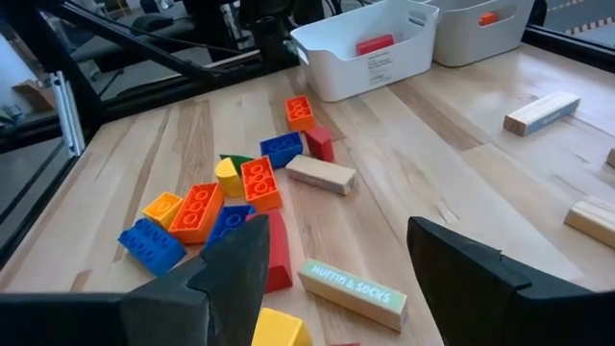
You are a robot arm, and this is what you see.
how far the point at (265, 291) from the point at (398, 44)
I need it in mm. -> 359 mm
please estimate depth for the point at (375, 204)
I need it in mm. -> 289 mm
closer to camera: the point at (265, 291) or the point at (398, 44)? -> the point at (265, 291)
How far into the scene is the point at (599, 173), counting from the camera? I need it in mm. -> 259 mm
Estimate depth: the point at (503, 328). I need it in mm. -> 61 mm
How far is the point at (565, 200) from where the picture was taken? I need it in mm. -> 247 mm
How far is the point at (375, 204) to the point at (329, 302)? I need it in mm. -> 102 mm
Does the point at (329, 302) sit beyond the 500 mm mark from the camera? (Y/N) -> N
